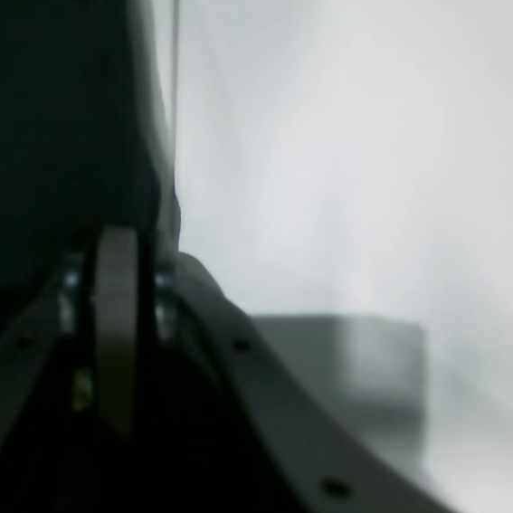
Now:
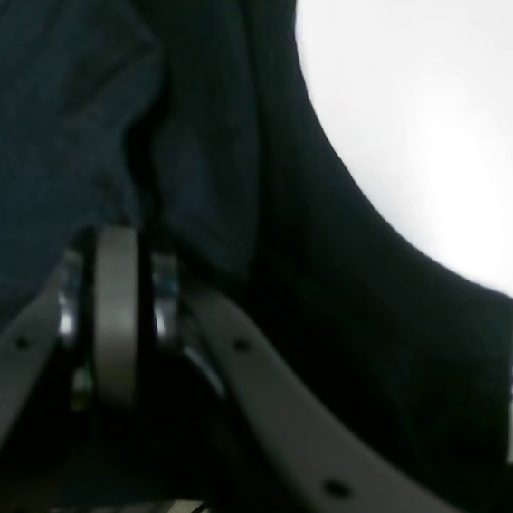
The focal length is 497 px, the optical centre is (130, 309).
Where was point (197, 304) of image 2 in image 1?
on the gripper
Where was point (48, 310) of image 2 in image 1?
on the gripper
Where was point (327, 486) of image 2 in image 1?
on the gripper
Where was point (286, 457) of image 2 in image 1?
on the gripper
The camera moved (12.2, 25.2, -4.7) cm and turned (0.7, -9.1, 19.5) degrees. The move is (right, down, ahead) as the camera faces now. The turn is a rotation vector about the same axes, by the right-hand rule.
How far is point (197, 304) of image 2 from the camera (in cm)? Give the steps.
In image 1: it moves with the camera, so can't triangulate
Depth by eye ≈ 9.8 cm
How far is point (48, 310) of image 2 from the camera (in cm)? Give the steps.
In image 1: it moves with the camera, so can't triangulate
Depth by eye ≈ 9.6 cm
